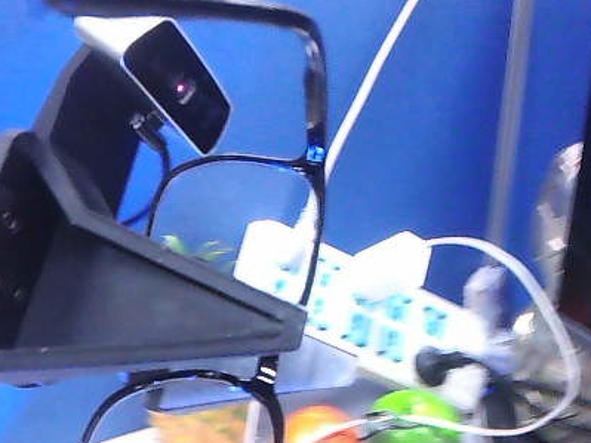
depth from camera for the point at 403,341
about 65.0cm
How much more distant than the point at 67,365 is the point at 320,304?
about 46.0cm
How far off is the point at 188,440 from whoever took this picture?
about 59.3cm
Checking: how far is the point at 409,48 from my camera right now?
about 63.8cm
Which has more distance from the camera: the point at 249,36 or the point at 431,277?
the point at 431,277
